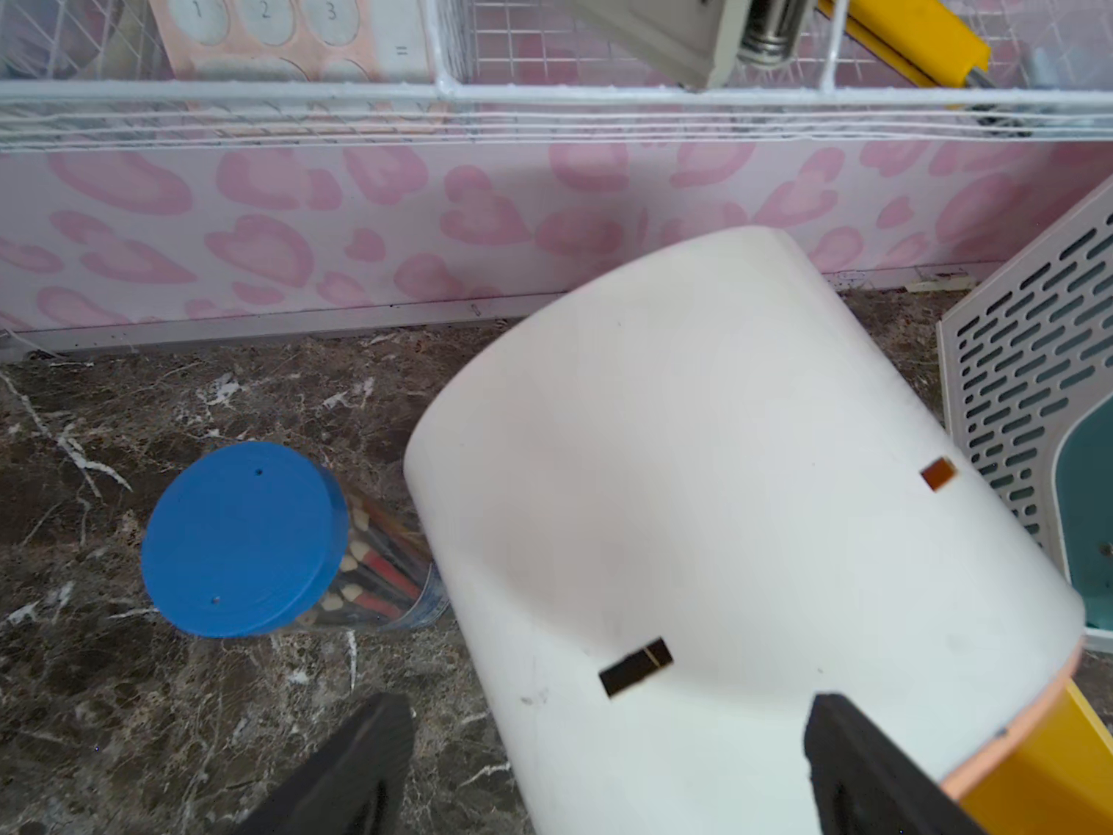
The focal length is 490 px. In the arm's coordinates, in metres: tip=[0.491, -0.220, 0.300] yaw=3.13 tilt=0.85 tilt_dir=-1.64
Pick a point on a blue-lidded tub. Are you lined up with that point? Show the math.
Blue-lidded tub: pixel (244, 538)
Spot straight below the gripper: (598, 696)
Gap right in the picture ≈ -0.130 m
Gap up in the picture ≈ 0.049 m
Picture right, in the arm's axes = (cos(yaw), sin(yaw)) = (cos(3.13), sin(3.13)) = (-1.000, 0.012)
Picture up, in the arm's axes = (-sin(yaw), cos(yaw)) = (-0.012, -1.000)
Move = gap right * picture right + gap up * picture up = -0.130 * (-1.000, 0.012) + 0.049 * (-0.012, -1.000) = (0.129, -0.051) m
Target = tip + move = (0.491, -0.220) + (0.129, -0.051) = (0.620, -0.271) m
Distance to move = sqrt(0.129^2 + (-0.051)^2) = 0.139 m
Lined up (within 0.02 m)? 0.139 >= 0.02, so no
